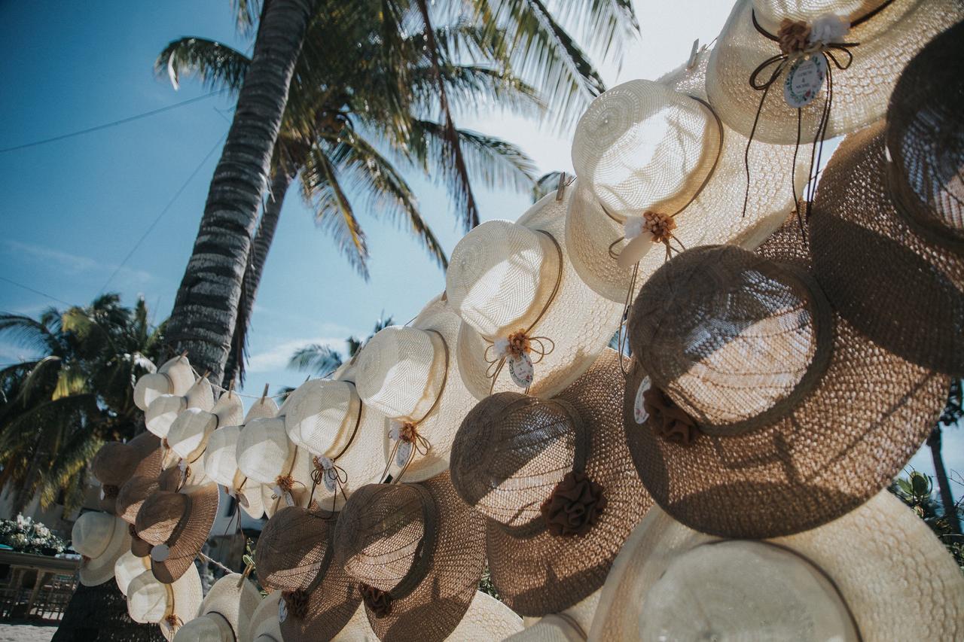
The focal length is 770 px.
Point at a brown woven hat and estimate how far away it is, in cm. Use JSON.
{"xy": [763, 394], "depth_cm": 82.6}
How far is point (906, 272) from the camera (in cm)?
78.0
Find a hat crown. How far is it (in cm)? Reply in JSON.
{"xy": [730, 335], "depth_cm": 81.0}
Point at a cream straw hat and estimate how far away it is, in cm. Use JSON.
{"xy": [524, 304], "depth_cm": 126.4}
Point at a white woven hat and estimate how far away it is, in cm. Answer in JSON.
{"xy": [668, 182], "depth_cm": 102.4}
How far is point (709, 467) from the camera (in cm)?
87.7
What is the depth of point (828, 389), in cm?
82.7
